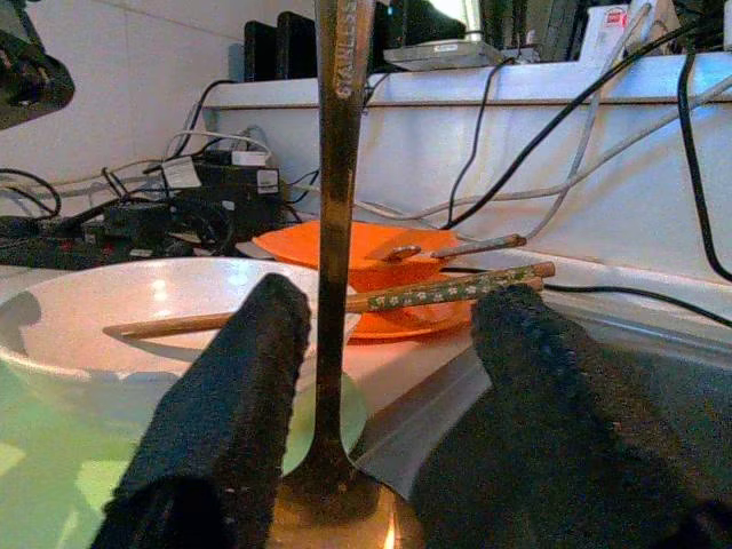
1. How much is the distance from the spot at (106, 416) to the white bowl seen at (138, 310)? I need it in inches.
3.9 inches
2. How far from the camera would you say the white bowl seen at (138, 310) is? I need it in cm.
25.8 centimetres
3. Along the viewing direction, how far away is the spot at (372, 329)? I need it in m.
0.367 metres
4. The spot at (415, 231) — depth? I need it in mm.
486 millimetres
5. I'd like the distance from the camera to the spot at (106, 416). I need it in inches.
6.7 inches
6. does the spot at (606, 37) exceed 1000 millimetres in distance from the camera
No
